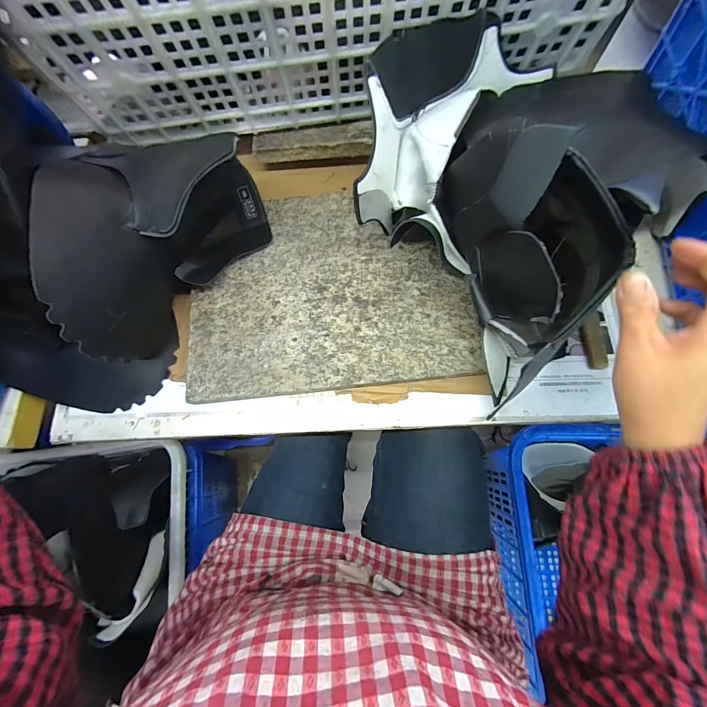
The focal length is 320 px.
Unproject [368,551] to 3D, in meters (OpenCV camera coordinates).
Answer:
(0.021, 0.285, 0.458)

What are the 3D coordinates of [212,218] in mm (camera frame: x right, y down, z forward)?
(-200, -191, 449)

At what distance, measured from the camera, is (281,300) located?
435 millimetres

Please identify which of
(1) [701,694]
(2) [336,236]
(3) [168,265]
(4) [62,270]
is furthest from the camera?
(2) [336,236]

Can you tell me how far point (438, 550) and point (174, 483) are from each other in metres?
0.549

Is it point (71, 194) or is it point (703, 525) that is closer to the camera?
point (703, 525)

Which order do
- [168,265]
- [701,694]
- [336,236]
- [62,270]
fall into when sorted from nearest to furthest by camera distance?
[701,694] → [62,270] → [168,265] → [336,236]

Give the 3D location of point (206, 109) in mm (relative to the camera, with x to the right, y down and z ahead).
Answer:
(-206, -342, 445)

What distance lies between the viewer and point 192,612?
42.1cm

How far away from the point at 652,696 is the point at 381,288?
41.9 centimetres

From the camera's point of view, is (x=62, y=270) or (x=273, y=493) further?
(x=273, y=493)

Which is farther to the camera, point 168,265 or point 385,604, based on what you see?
point 168,265

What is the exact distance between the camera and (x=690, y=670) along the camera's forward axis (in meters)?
0.226

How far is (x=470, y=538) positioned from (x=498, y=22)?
63.0cm

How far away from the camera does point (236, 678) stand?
193 mm

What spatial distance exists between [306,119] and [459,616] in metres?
0.711

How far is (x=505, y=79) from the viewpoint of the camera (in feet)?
1.337

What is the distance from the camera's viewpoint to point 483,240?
1.128 feet

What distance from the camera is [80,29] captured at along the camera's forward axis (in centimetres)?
33.9

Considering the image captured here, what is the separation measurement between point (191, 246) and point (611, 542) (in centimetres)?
55.4

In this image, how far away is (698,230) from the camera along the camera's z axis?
392 mm

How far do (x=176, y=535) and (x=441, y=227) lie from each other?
0.742 metres

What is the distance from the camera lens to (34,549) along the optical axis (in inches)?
10.82
